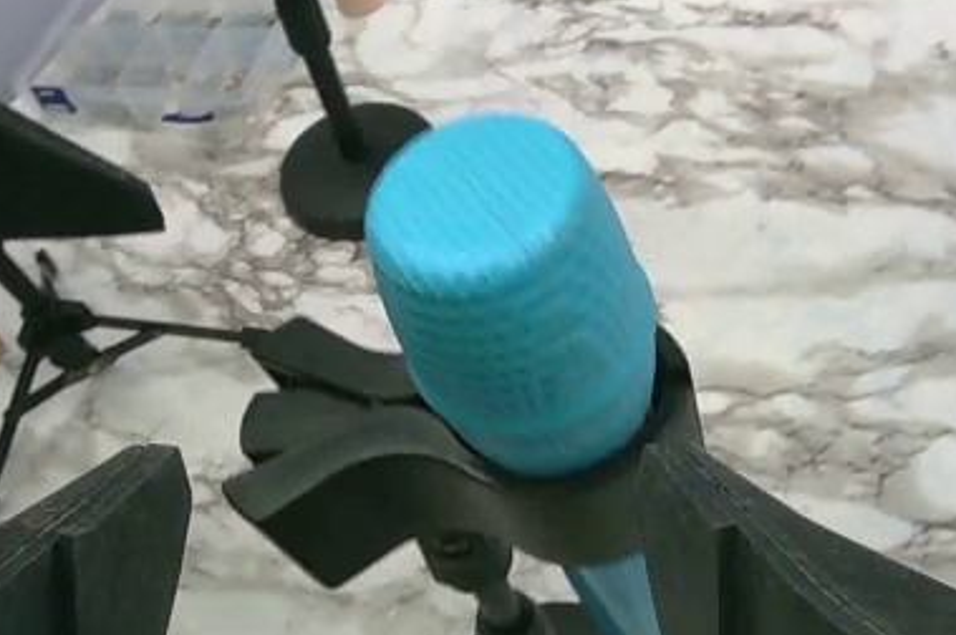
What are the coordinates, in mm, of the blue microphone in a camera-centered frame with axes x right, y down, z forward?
[9, -7, 144]
